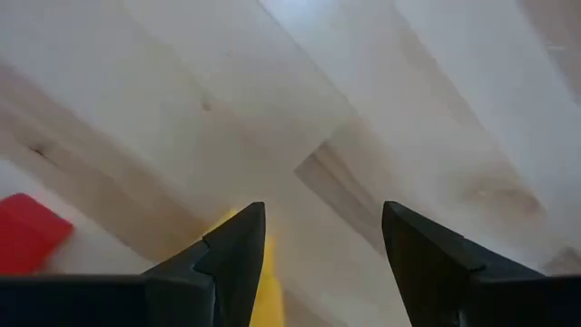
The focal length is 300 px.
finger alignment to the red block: Left: 13.0 cm / down: 1.9 cm.
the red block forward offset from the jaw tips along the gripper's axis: 1.9 cm.
